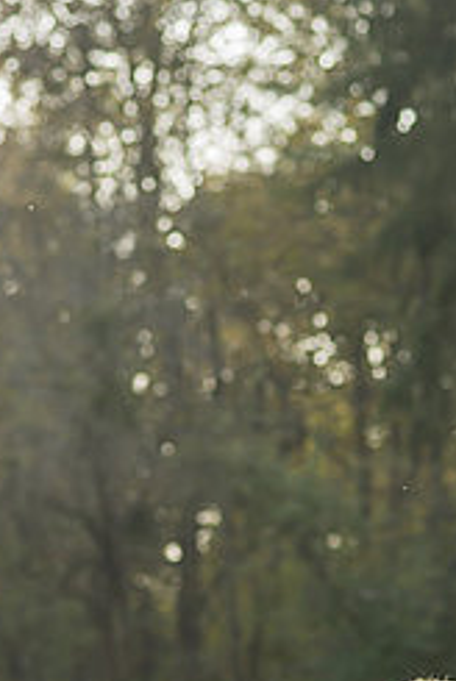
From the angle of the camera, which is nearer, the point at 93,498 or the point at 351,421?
the point at 93,498

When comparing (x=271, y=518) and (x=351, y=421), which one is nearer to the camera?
(x=271, y=518)

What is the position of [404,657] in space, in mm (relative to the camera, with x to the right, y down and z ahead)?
(1996, 3567, 21246)

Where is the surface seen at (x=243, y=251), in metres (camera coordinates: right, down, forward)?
(0.21, -1.21, 26.26)

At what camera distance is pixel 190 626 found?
25.6 metres

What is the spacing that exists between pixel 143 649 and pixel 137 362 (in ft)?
16.3

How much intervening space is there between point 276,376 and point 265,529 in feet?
14.4

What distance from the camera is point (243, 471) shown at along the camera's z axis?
75.6 ft

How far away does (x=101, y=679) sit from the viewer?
2497 cm

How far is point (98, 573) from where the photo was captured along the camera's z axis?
2438 centimetres

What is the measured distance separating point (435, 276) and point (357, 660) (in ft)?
14.6

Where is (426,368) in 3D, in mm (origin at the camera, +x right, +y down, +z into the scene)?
(2230, 318, 21457)

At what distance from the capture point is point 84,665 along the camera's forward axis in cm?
2488

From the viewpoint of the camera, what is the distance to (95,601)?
2446 cm

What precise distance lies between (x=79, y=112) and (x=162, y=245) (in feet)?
6.58

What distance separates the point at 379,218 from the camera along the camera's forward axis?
2320 centimetres

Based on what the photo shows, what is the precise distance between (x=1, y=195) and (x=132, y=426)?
13.7 ft

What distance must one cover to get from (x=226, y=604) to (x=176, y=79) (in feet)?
23.5

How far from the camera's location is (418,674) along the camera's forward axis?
20.8m

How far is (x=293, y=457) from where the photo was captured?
985 inches
